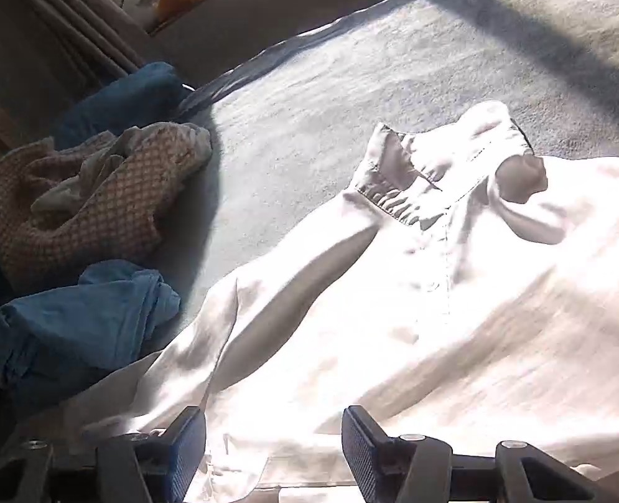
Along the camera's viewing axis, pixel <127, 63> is 143.1 cm out.
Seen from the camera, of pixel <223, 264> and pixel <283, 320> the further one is pixel <223, 264>.
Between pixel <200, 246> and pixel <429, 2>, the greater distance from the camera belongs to pixel <429, 2>.
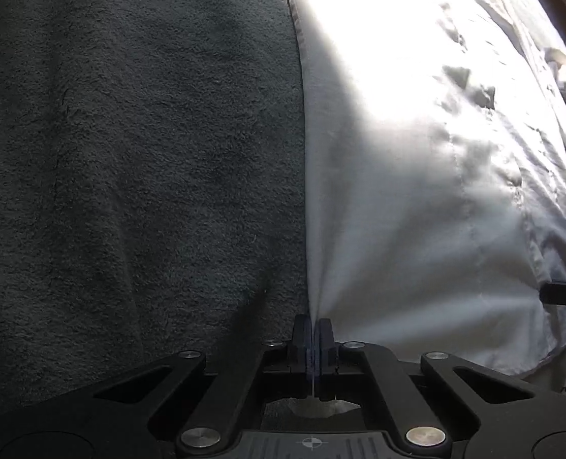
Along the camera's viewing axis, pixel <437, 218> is 20.3 cm out.
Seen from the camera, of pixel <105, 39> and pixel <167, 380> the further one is pixel <105, 39>.
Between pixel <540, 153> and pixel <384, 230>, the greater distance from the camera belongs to pixel <540, 153>.
